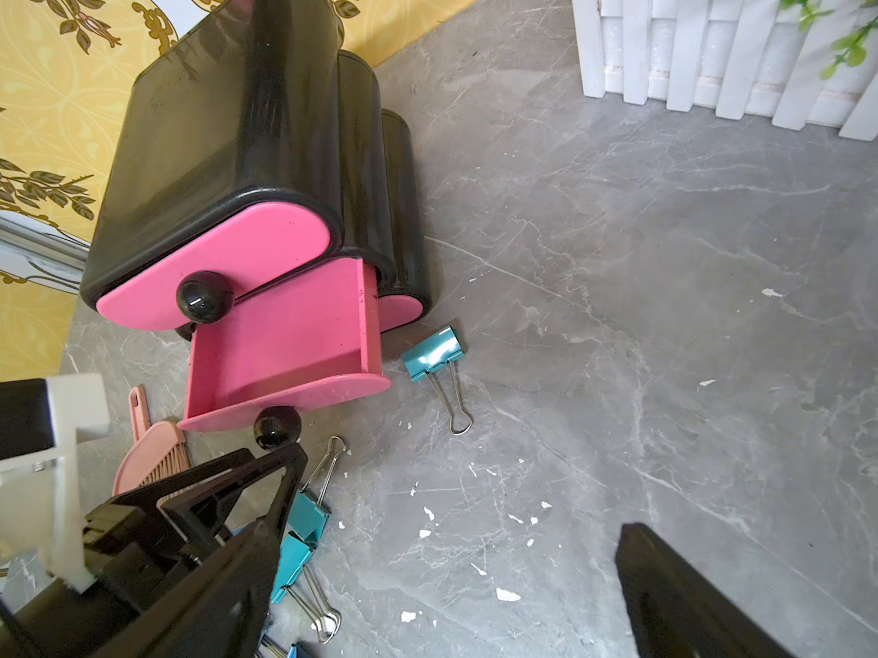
**In a top-to-bottom list of what's in the photo, would the clips at pixel column 308, row 516 be placed ahead of the lone teal clip at pixel column 434, row 353?**
no

**In standard image coordinates, where y grows downward, which of the clips at pixel column 308, row 516 or the lone teal clip at pixel column 434, row 353 has the larger y value?**
the clips

